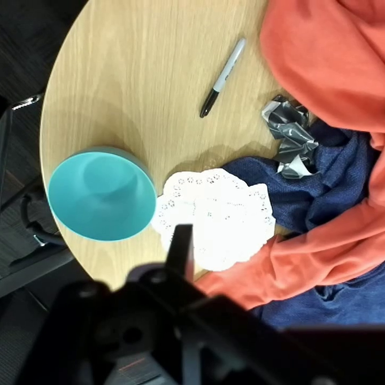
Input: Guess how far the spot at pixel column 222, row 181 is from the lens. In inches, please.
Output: approx. 26.2 inches
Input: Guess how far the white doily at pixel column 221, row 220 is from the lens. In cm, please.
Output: approx. 70.0 centimeters
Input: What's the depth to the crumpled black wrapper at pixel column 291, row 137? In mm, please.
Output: approx. 609 millimeters
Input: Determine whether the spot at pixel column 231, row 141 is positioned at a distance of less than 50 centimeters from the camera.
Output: no
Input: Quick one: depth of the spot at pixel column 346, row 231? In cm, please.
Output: approx. 64.5 centimeters
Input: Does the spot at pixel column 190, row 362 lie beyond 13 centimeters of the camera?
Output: no
